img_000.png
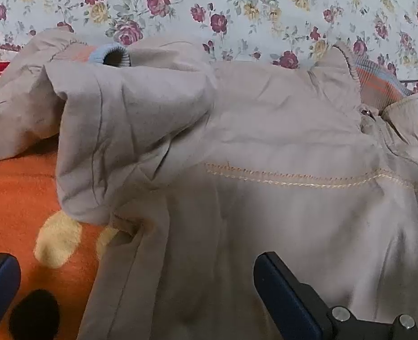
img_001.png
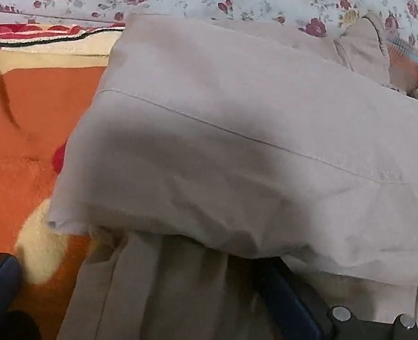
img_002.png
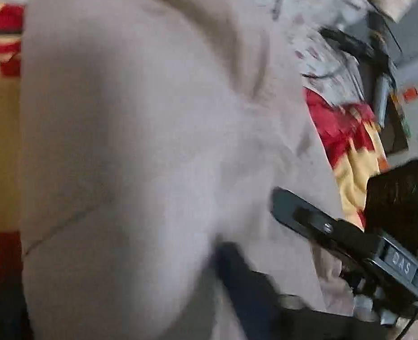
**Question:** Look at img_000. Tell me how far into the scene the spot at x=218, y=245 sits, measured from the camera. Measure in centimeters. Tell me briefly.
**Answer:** 13.1 cm, roughly.

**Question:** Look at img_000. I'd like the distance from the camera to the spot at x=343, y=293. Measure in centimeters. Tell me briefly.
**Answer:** Its depth is about 11.6 cm.

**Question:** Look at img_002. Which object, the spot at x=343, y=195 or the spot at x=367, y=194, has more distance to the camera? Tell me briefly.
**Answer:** The spot at x=343, y=195 is the more distant one.

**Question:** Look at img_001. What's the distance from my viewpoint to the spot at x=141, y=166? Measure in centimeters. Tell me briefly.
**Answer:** 9.1 cm.

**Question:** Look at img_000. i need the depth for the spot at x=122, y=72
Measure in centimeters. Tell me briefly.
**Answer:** I'd estimate 10.0 cm.

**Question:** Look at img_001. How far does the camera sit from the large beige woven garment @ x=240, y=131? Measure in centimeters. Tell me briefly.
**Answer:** I'd estimate 9.5 cm.

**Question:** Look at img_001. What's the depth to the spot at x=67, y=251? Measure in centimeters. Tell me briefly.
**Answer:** 9.5 cm or so.

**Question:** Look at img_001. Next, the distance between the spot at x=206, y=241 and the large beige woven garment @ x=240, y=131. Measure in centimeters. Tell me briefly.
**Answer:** Just about 3.9 cm.

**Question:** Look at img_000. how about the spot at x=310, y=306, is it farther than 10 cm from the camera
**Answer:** No

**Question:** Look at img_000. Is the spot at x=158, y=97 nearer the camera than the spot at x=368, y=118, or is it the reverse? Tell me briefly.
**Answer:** The spot at x=158, y=97, I think.

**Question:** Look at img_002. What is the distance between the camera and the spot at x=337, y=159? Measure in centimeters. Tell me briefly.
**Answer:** Looks like 34.4 cm.

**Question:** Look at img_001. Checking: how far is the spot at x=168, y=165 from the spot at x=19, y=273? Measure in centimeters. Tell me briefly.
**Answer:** Straight line: 7.2 cm.

